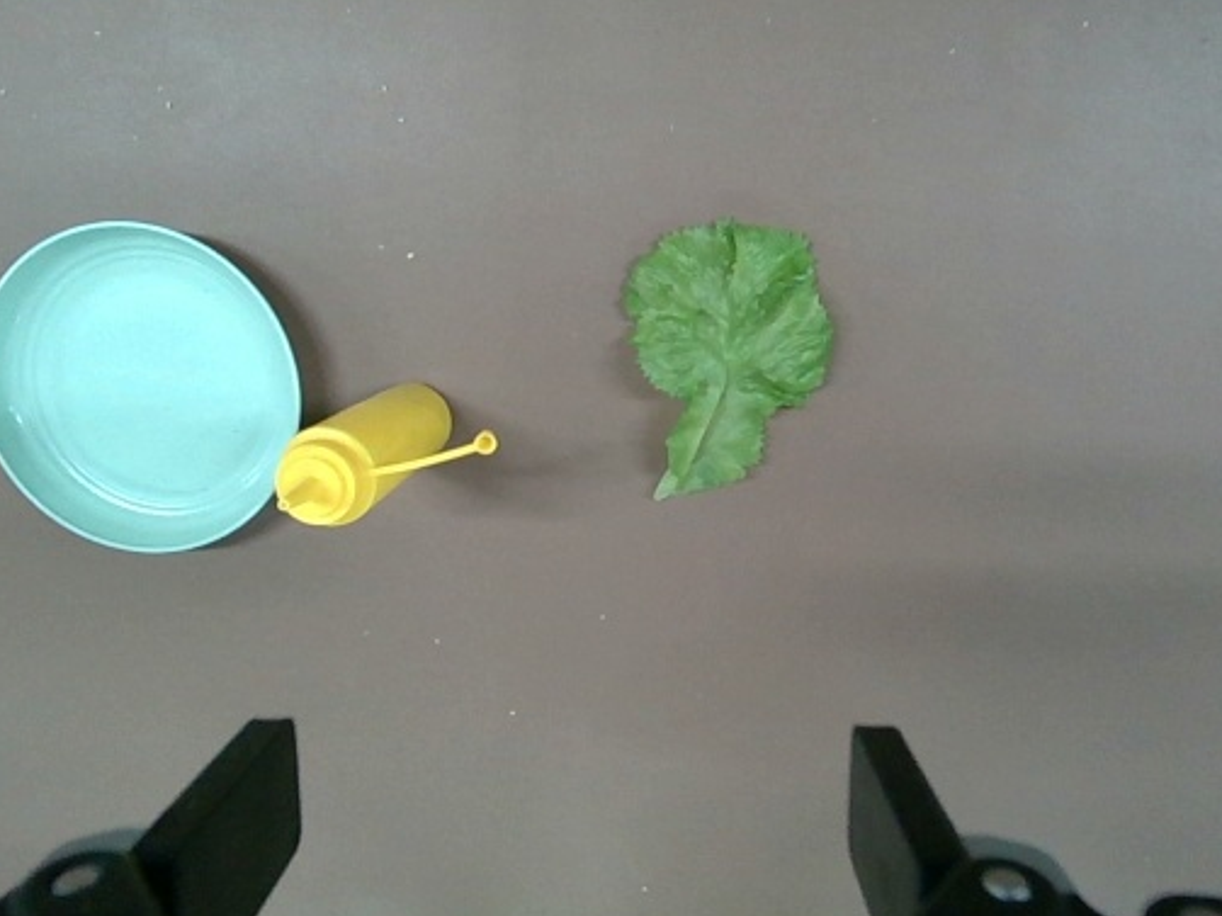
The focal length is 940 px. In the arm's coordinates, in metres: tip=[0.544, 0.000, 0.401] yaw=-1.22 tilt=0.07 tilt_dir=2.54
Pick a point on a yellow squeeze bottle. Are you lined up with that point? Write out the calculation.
Yellow squeeze bottle: pixel (351, 460)
Going straight down, the gripper lands at: (660, 399)
Error right in the picture: about -0.137 m
Error up in the picture: about -0.006 m
Picture right, in the arm's axes = (cos(yaw), sin(yaw)) = (cos(-1.22), sin(-1.22)) = (0.344, -0.939)
Picture up, in the arm's axes = (-sin(yaw), cos(yaw)) = (0.939, 0.344)
Move = error right * picture right + error up * picture up = -0.137 * (0.344, -0.939) + (-0.006) * (0.939, 0.344) = (-0.053, 0.127) m
Target = tip + move = (0.544, 0.000) + (-0.053, 0.127) = (0.491, 0.127) m
Length of the move = sqrt((-0.053)^2 + 0.127^2) = 0.138 m
Lined up (within 0.02 m)? 0.138 >= 0.02, so no
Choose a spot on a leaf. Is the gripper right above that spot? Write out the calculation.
Leaf: pixel (732, 329)
Going straight down, the gripper lands at: (660, 399)
Error right in the picture: about 0.042 m
Error up in the picture: about 0.042 m
Picture right, in the arm's axes = (cos(yaw), sin(yaw)) = (cos(-1.22), sin(-1.22)) = (0.344, -0.939)
Picture up, in the arm's axes = (-sin(yaw), cos(yaw)) = (0.939, 0.344)
Move = error right * picture right + error up * picture up = 0.042 * (0.344, -0.939) + 0.042 * (0.939, 0.344) = (0.054, -0.025) m
Target = tip + move = (0.544, 0.000) + (0.054, -0.025) = (0.598, -0.025) m
Length of the move = sqrt(0.054^2 + (-0.025)^2) = 0.060 m
Lined up (within 0.02 m)? 0.060 >= 0.02, so no
